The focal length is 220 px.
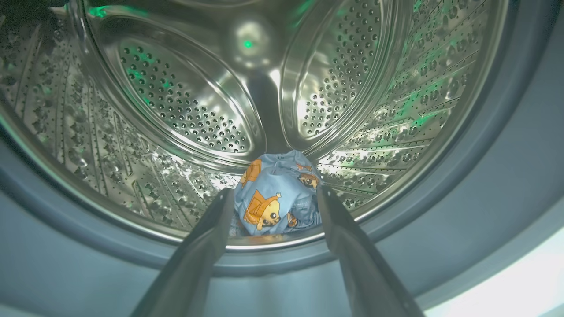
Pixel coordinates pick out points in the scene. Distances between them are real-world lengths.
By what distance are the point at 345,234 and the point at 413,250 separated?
108 mm

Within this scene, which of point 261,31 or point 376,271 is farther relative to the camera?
point 261,31

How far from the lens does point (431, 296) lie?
5.27 inches

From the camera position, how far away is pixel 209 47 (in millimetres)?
351

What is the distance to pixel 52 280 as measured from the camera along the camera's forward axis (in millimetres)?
118

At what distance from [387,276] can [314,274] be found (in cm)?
13.4

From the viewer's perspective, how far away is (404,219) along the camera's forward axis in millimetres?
165

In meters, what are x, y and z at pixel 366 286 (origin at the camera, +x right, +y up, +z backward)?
(0.024, -0.033, -0.061)

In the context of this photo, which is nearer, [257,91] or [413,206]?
[413,206]

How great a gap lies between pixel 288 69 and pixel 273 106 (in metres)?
0.070

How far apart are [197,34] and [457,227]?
1.325 ft

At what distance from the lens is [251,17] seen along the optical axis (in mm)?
328

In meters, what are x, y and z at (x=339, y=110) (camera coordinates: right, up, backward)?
(0.116, 0.117, -0.430)

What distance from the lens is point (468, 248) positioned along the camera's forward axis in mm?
125

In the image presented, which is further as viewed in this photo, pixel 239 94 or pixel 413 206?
pixel 239 94

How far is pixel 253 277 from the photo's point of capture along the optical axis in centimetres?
18.7

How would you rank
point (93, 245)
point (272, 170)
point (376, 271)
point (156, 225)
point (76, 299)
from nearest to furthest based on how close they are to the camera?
point (376, 271) → point (76, 299) → point (93, 245) → point (156, 225) → point (272, 170)

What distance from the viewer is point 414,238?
6.06 inches

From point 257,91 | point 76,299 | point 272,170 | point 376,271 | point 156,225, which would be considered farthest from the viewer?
point 257,91

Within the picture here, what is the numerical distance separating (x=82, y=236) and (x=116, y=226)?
2.6cm

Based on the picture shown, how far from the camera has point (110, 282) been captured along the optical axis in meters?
0.142

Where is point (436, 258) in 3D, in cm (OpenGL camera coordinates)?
(10.1, -5.8, -13.8)

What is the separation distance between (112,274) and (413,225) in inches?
8.57
